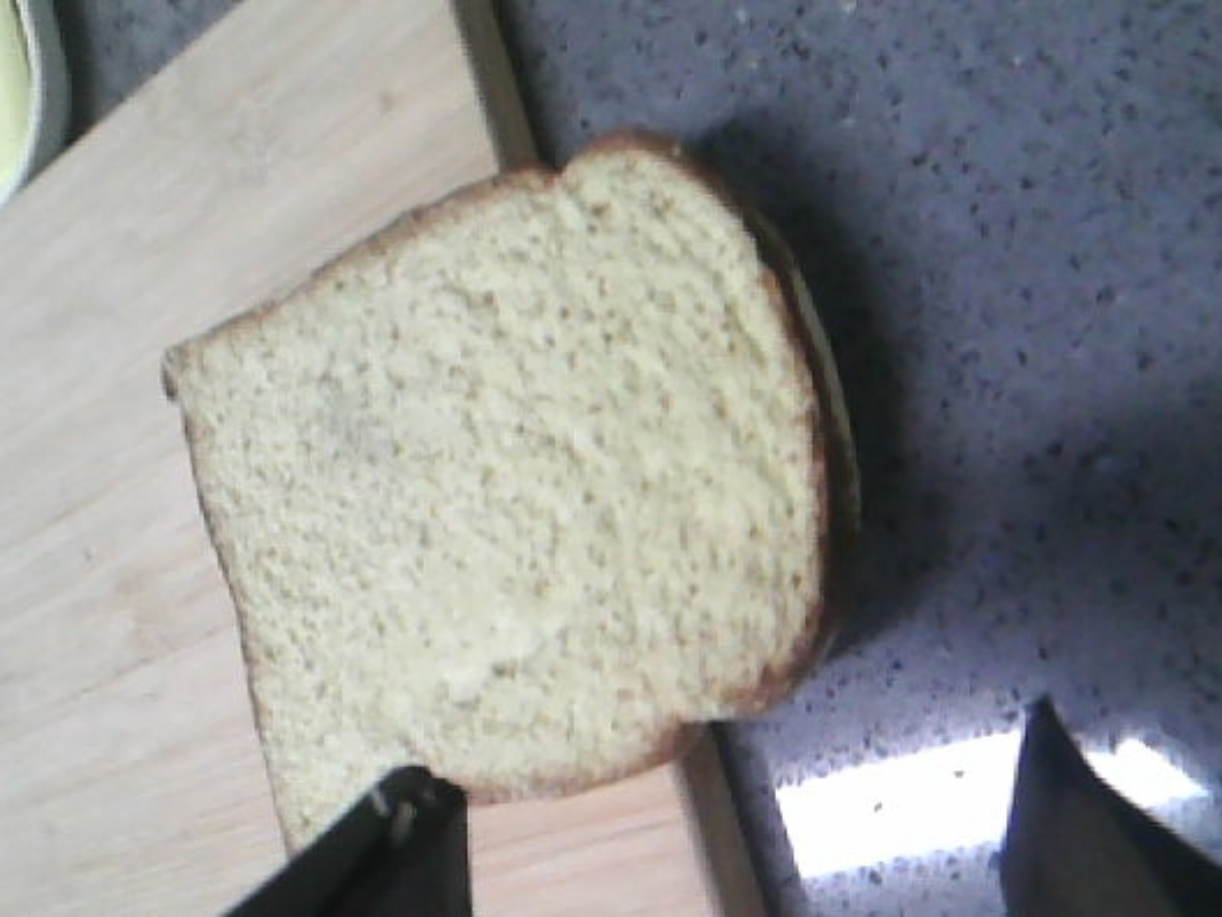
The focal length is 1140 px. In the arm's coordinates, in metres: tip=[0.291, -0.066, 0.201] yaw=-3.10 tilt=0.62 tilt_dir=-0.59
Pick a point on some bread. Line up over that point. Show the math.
Bread: at (524, 461)
Where the gripper would land: (1005, 702)
Error right in the picture ≈ -0.075 m
Error up in the picture ≈ 0.044 m
Picture right, in the arm's axes = (cos(yaw), sin(yaw)) = (cos(-3.10), sin(-3.10)) = (-0.999, -0.042)
Picture up, in the arm's axes = (-sin(yaw), cos(yaw)) = (0.042, -0.999)
Move = error right * picture right + error up * picture up = -0.075 * (-0.999, -0.042) + 0.044 * (0.042, -0.999) = (0.077, -0.041) m
New position = tip + move = (0.291, -0.066) + (0.077, -0.041) = (0.368, -0.107) m
Length of the move = sqrt(0.077^2 + (-0.041)^2) = 0.087 m
Already lined up (within 0.02 m)? 0.087 >= 0.02, so no
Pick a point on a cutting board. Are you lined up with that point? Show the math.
Cutting board: at (304, 126)
Where the gripper would land: (1005, 702)
Error right in the picture ≈ -0.147 m
Error up in the picture ≈ 0.122 m
Picture right, in the arm's axes = (cos(yaw), sin(yaw)) = (cos(-3.10), sin(-3.10)) = (-0.999, -0.042)
Picture up, in the arm's axes = (-sin(yaw), cos(yaw)) = (0.042, -0.999)
Move = error right * picture right + error up * picture up = -0.147 * (-0.999, -0.042) + 0.122 * (0.042, -0.999) = (0.152, -0.116) m
New position = tip + move = (0.291, -0.066) + (0.152, -0.116) = (0.443, -0.182) m
Length of the move = sqrt(0.152^2 + (-0.116)^2) = 0.191 m
Lined up (within 0.02 m)? 0.191 >= 0.02, so no
